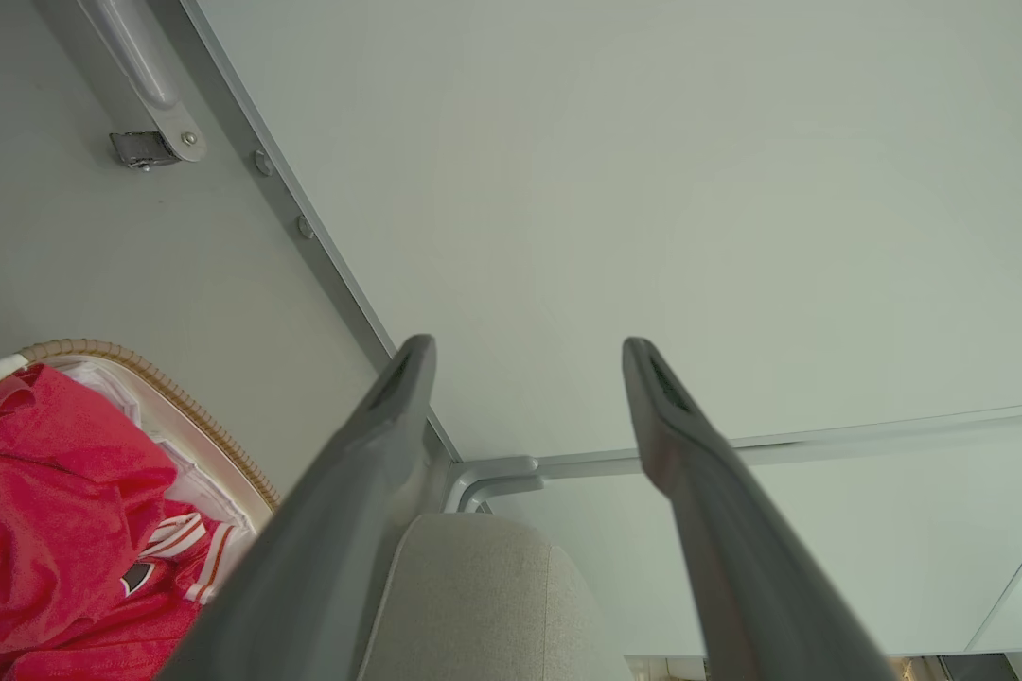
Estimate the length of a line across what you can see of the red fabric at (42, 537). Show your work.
Real size ≈ 16.6 cm
Edge pixels: (42, 366), (42, 643)
Apparent size = 643 - 366 = 277 px
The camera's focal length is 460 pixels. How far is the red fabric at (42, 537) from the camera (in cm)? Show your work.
Distance = focal length * real size / apparent size = 460 * 16.6 / 277 = 27.6 cm
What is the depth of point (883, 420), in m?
0.77
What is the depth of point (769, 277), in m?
0.64
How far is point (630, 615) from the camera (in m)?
1.32
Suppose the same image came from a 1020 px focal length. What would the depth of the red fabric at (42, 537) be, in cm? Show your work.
Distance = focal length * real size / apparent size = 1020 * 16.6 / 277 = 61.1 cm
